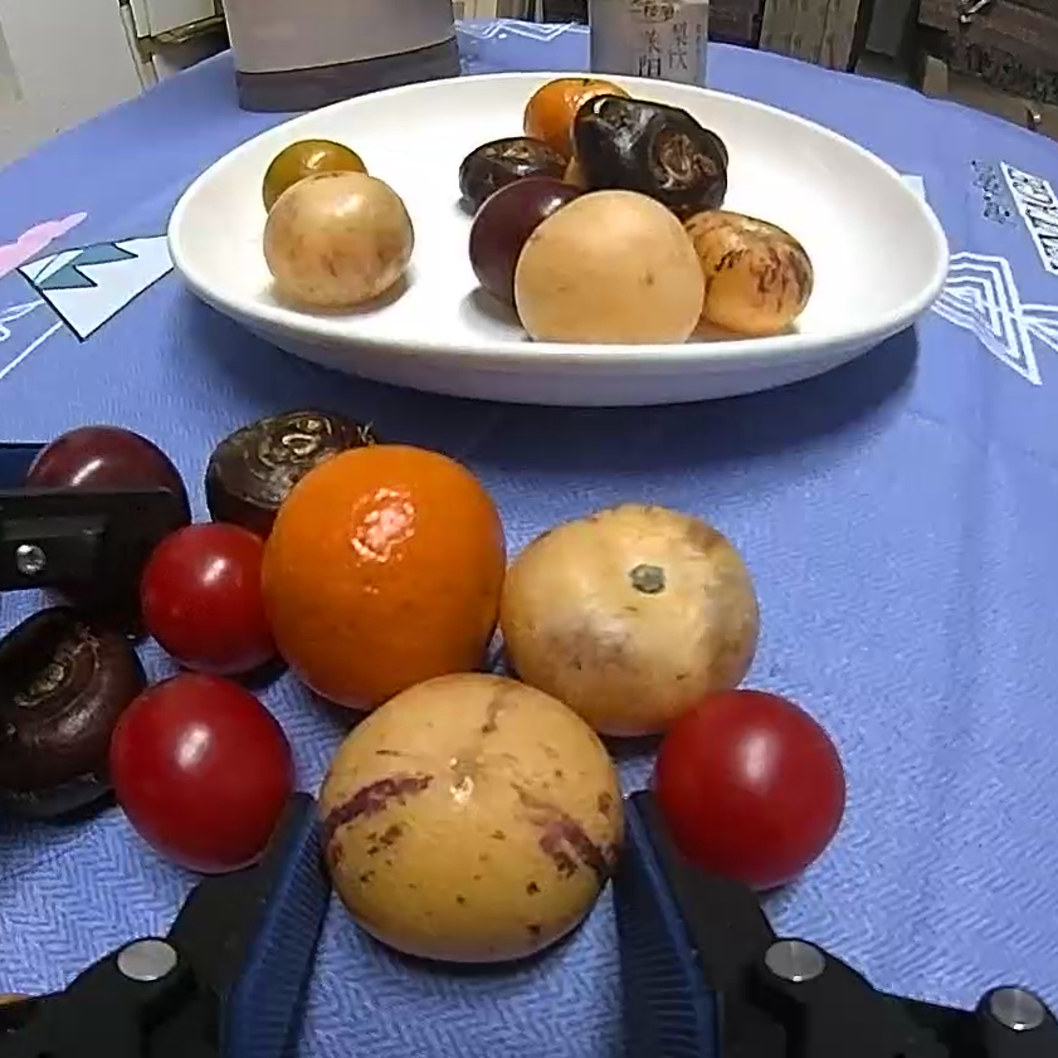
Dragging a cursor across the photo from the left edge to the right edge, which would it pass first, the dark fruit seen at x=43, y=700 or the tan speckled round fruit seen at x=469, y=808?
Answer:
the dark fruit
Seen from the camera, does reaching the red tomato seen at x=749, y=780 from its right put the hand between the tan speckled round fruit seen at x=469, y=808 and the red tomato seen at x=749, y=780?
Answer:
no
